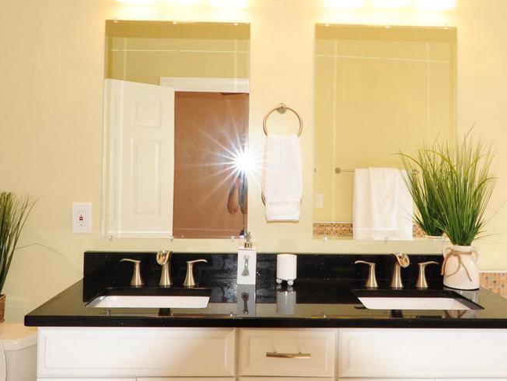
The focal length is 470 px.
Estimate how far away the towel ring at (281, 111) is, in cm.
194.1
